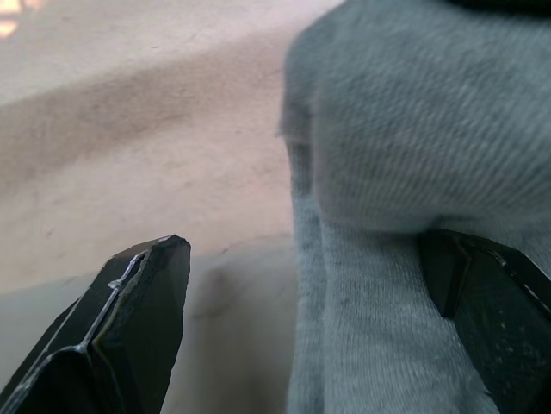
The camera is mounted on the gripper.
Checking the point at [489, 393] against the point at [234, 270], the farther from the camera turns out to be the point at [234, 270].
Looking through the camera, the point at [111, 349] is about 5.7 cm away.
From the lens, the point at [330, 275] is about 9.1 cm away.
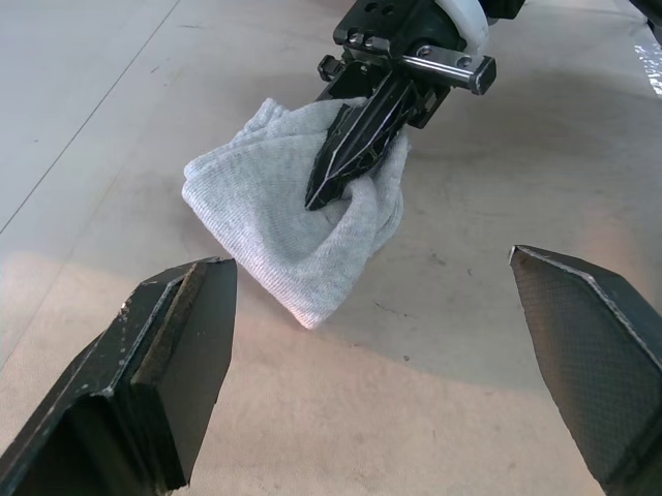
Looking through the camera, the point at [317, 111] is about 19.5 cm away.
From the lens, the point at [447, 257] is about 19.8 cm away.
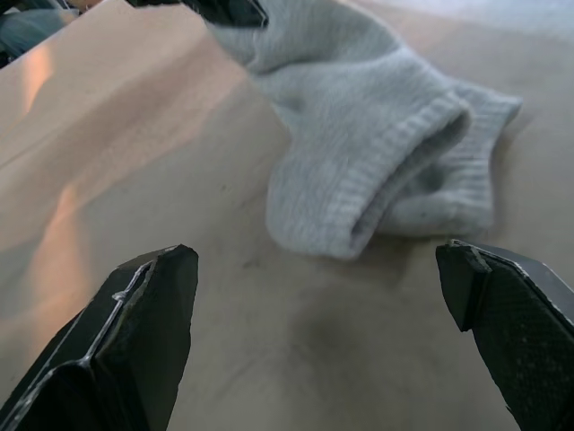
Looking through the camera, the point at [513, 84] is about 14.0 cm away.
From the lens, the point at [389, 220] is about 12.4 cm away.
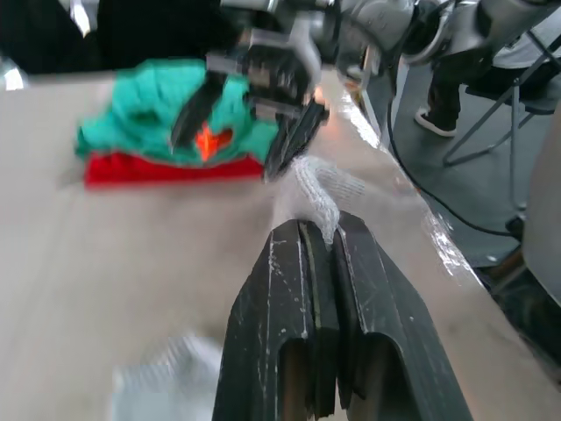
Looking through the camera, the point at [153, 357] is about 24.7 cm away.
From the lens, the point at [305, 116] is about 26.4 cm away.
